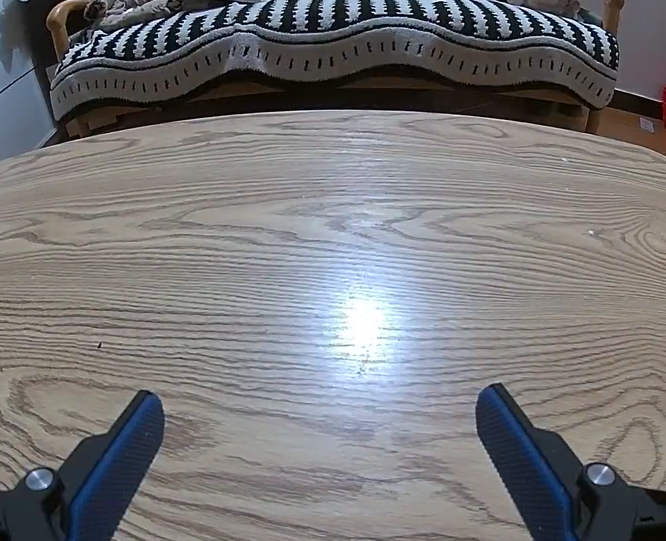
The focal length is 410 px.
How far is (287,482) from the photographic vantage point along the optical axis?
0.17 metres

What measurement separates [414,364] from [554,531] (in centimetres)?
15.7

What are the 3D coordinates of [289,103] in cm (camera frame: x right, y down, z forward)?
(-11.0, -42.8, 97.2)

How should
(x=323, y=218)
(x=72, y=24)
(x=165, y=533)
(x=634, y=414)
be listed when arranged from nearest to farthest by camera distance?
(x=165, y=533) < (x=634, y=414) < (x=323, y=218) < (x=72, y=24)

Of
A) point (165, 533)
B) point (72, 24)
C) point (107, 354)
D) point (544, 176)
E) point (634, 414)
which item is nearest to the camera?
point (165, 533)

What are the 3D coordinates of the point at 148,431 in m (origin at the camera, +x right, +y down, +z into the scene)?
(-0.050, 0.043, 0.095)

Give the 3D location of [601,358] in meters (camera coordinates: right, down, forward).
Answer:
(0.169, 0.054, 0.209)

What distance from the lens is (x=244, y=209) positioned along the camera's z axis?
0.32m

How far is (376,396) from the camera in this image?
0.672 feet

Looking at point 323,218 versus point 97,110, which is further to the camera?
point 97,110

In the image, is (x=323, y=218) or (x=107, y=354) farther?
(x=323, y=218)

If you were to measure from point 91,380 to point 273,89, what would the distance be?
2.922 feet

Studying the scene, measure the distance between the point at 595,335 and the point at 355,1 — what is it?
98.0cm

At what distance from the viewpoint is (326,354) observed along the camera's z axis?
224 mm

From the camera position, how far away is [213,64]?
34.76 inches

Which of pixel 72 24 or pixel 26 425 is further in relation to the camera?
pixel 72 24

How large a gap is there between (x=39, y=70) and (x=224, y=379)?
184.3 cm

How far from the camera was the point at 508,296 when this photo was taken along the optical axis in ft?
0.81

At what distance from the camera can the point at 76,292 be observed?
0.869 ft

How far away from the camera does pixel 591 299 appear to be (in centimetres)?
24.1

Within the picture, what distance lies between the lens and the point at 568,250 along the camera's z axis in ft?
0.90

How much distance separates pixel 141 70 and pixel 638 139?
1967 mm

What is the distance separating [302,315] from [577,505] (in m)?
0.20
